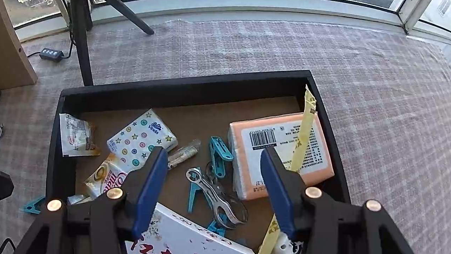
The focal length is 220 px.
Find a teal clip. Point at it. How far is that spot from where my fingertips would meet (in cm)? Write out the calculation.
Where the fingertips would meet: pixel (215, 154), depth ≈ 12.9 cm
Teal clip: pixel (221, 155), depth ≈ 22.7 cm
Ahead = object depth − fingertip depth = 22.7 − 12.9 = 9.8 cm
Right of the fingertips ≈ 0.8 cm
Down from the fingertips ≈ 2.8 cm
Distance = √(ahead² + right² + down²) = √(9.8² + 0.8² + 2.8²) = 10.2 cm
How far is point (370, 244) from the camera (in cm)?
4.3
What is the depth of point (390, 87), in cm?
33.7
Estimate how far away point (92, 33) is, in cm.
37.0
